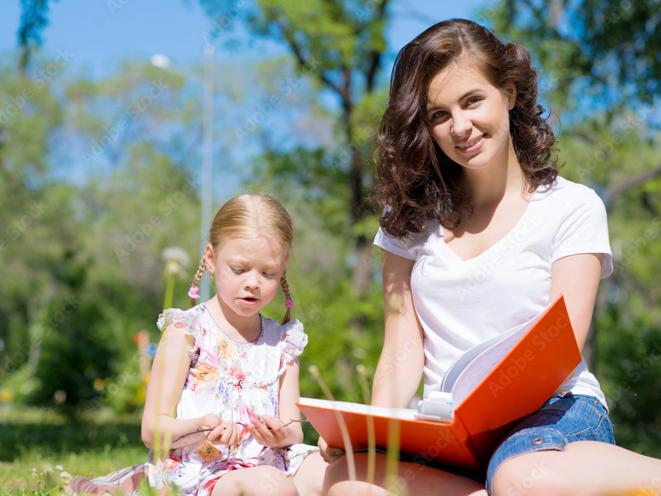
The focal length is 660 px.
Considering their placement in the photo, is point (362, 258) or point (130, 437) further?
point (362, 258)

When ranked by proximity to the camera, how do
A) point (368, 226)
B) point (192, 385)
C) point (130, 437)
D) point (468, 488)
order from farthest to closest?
point (368, 226) > point (130, 437) > point (192, 385) > point (468, 488)

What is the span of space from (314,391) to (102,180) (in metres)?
19.4

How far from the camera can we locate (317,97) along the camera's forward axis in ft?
56.5

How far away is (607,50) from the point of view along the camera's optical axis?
885 centimetres

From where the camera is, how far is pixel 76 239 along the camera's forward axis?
77.2 ft

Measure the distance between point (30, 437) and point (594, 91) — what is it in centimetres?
873

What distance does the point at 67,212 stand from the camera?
77.4 ft

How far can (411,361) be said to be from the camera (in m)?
2.30

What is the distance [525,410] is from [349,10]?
1081cm

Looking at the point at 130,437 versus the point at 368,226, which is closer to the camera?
the point at 130,437

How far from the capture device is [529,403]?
1.82 m

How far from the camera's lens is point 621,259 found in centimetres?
1927

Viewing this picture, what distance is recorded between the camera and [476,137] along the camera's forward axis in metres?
2.17

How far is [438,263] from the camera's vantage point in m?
2.30

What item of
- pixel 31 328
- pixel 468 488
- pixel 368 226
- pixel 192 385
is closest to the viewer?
pixel 468 488

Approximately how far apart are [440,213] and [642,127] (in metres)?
11.6

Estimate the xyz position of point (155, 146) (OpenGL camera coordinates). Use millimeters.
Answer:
(-7081, 4097, -26723)

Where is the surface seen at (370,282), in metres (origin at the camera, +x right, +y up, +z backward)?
(0.71, -0.60, -11.68)

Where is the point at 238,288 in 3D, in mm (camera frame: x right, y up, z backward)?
(-317, -138, -2269)

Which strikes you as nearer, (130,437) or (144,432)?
(144,432)

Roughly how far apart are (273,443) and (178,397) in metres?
0.36

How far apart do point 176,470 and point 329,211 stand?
423 inches
